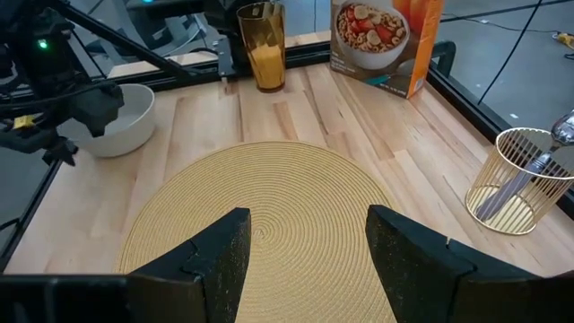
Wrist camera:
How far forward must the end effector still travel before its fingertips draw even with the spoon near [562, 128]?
21.6 cm
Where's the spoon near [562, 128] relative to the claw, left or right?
right
